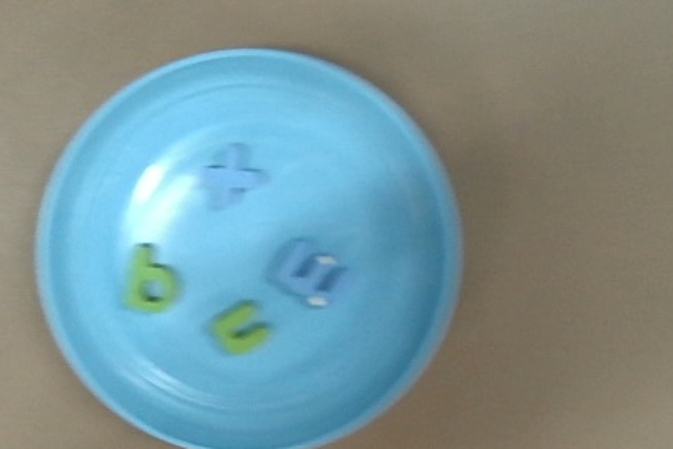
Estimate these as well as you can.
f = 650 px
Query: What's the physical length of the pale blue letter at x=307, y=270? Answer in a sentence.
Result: At full length, the pale blue letter at x=307, y=270 measures close to 39 millimetres.
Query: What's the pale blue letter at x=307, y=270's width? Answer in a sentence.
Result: The pale blue letter at x=307, y=270 has a width of 25 millimetres.
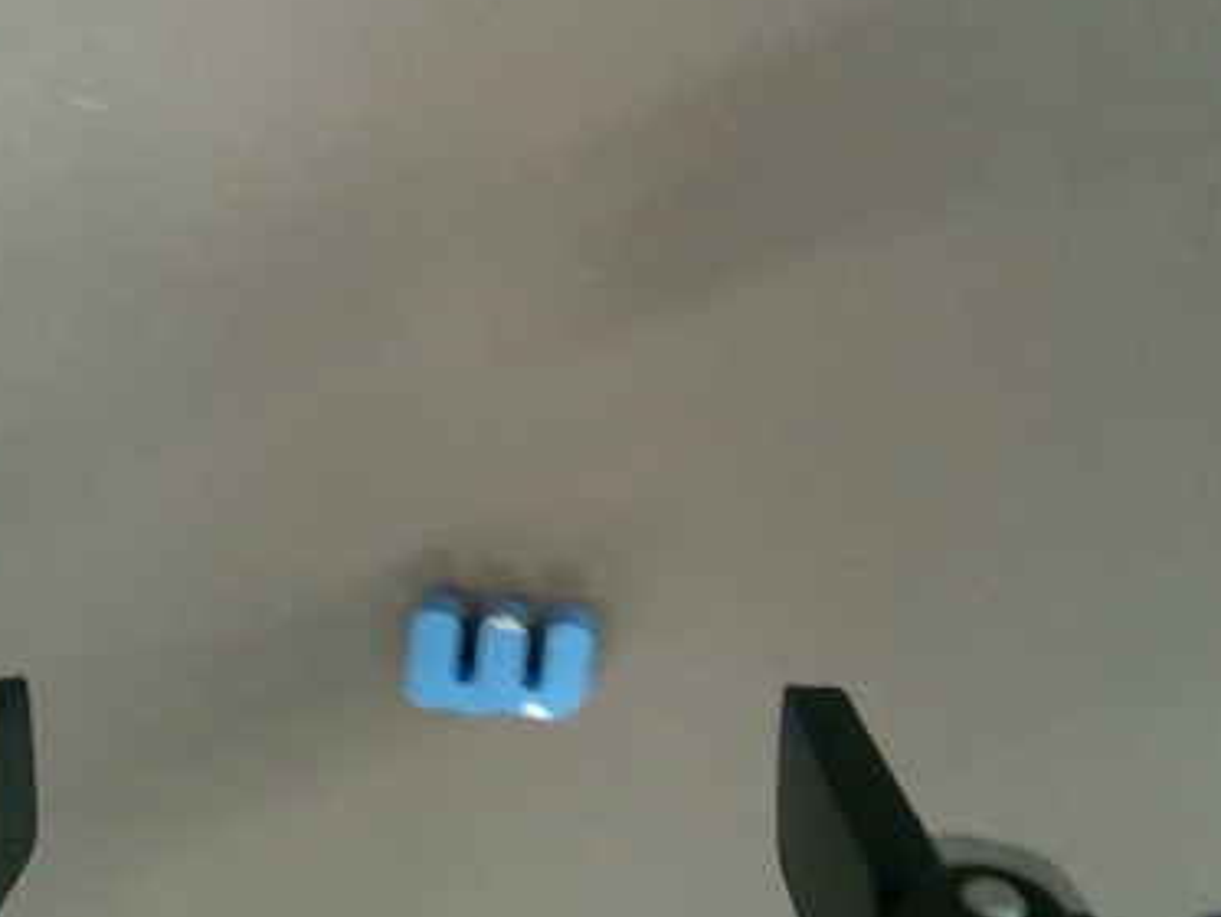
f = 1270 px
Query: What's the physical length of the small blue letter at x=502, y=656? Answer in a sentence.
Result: At full length, the small blue letter at x=502, y=656 measures close to 39 millimetres.
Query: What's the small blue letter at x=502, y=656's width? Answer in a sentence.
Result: The small blue letter at x=502, y=656 has a width of 25 millimetres.
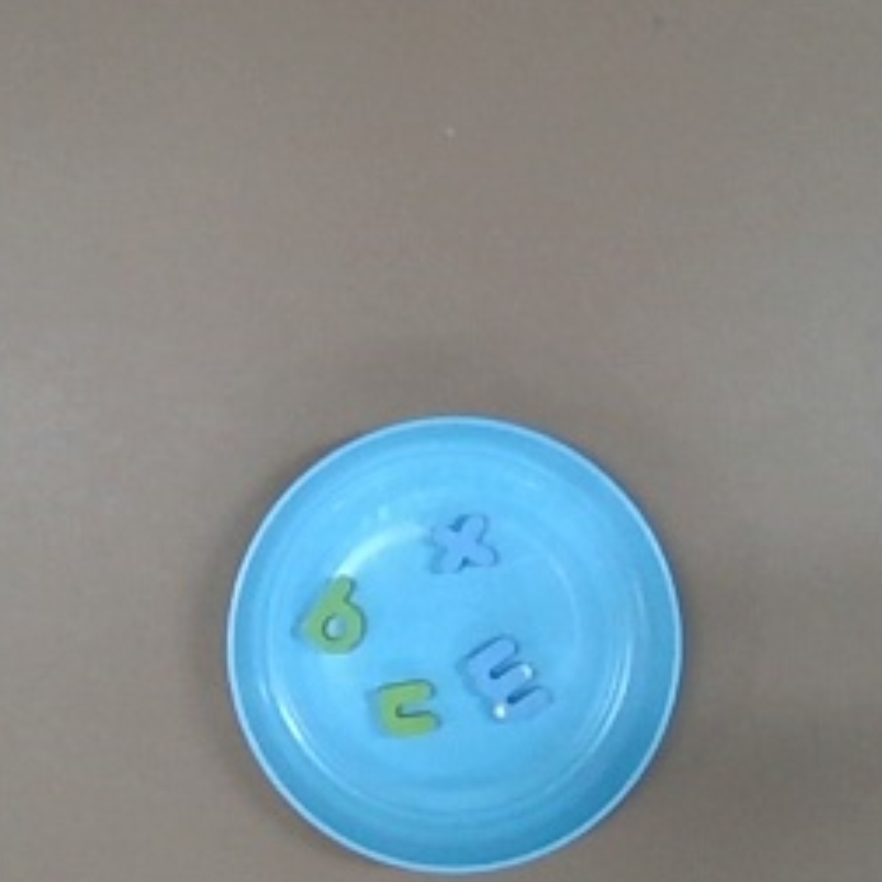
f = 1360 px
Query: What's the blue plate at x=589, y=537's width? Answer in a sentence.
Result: The blue plate at x=589, y=537 has a width of 199 millimetres.
